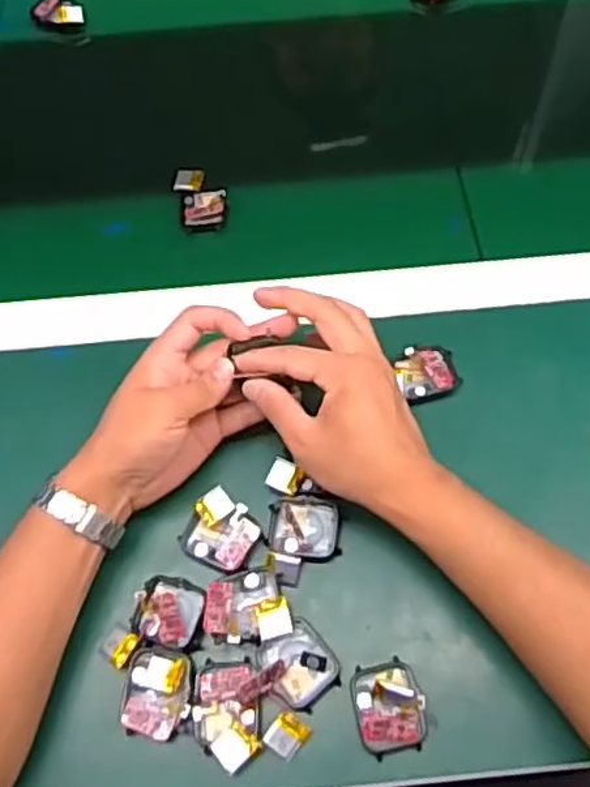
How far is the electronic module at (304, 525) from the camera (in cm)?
49.5
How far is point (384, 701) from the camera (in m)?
0.431
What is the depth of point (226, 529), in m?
0.484
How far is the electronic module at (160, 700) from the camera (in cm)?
44.5
